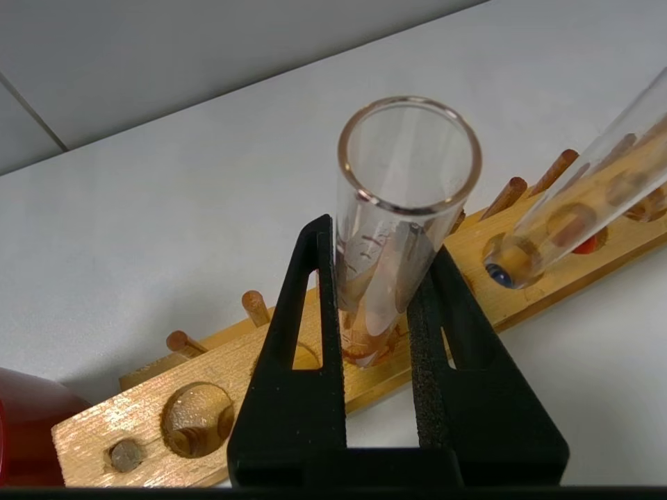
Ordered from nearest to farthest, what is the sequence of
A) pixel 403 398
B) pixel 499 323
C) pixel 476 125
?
pixel 499 323 → pixel 403 398 → pixel 476 125

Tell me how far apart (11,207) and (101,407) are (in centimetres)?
19.3

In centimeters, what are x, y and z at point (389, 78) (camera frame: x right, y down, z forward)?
(3.8, -11.8, 30.7)

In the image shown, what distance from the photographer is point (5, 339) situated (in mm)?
234

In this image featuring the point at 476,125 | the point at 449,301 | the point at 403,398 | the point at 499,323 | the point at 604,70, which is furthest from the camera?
the point at 604,70

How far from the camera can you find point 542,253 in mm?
150

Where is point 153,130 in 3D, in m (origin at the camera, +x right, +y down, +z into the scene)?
(-0.116, -0.077, 0.288)

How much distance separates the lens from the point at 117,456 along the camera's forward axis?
132mm

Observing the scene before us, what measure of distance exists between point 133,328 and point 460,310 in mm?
197

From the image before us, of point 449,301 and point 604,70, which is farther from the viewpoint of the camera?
point 604,70

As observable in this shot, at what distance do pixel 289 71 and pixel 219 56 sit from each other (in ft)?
0.17

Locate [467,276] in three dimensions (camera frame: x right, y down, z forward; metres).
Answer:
(0.047, 0.009, 0.156)

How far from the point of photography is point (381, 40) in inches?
12.68

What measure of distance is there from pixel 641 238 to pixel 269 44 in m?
0.23

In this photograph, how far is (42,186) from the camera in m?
0.27

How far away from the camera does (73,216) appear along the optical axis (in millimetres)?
263

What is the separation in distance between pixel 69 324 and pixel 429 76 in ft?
0.89

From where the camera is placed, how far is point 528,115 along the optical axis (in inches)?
11.59

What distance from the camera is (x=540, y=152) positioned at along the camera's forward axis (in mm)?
282

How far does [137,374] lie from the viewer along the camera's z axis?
0.21m

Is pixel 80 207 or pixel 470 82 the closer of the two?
pixel 80 207

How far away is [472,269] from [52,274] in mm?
226

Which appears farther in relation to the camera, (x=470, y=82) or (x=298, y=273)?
(x=470, y=82)
